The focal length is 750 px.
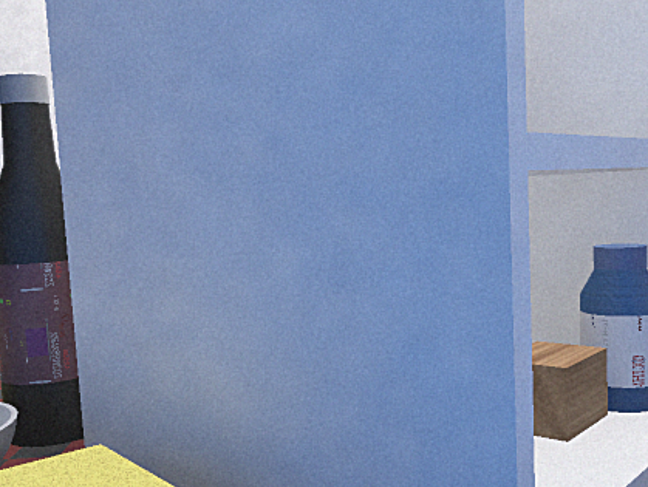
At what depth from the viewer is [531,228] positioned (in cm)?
54.0

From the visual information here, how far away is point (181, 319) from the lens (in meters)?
0.368

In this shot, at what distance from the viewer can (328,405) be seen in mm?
306

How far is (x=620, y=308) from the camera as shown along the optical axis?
1.402ft

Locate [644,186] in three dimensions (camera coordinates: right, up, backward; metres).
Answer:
(0.208, 0.037, -0.485)

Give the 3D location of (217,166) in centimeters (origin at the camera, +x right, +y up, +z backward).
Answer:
(-4.8, 3.5, -34.0)

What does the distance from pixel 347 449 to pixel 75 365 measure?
241mm

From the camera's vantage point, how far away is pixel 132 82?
0.377m

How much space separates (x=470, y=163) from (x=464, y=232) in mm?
24

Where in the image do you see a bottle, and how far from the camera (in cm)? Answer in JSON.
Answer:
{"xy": [33, 272], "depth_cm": 46.1}

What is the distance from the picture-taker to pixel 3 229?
1.509ft

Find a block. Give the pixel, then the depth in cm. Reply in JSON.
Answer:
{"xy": [568, 388], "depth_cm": 38.7}

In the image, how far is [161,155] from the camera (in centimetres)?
36.6

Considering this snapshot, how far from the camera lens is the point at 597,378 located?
0.416 metres

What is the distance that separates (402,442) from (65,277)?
27.4cm
